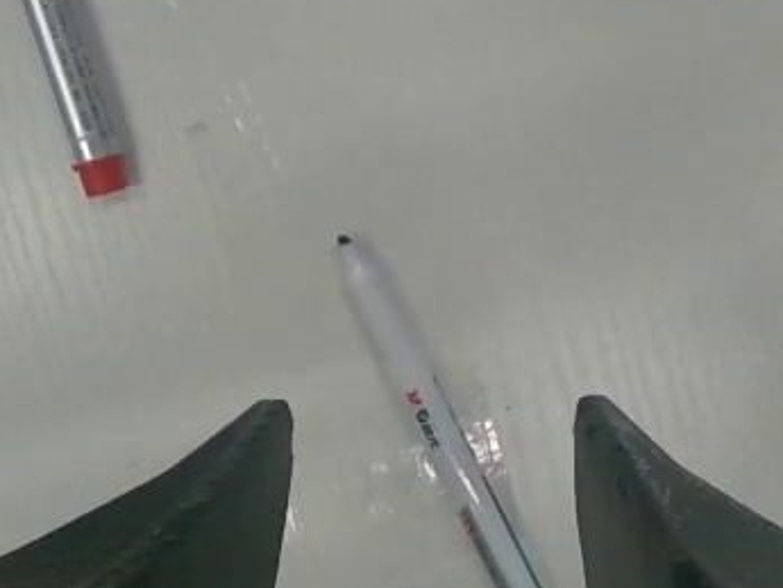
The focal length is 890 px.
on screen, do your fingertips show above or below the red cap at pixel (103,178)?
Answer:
Below.
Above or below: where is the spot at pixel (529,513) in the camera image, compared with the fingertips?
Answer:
Below.
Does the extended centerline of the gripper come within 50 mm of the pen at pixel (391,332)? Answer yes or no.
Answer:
Yes.
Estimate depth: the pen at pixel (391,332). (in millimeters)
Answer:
206
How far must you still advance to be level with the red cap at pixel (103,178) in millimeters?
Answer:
59
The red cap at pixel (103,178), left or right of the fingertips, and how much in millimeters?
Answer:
72 left
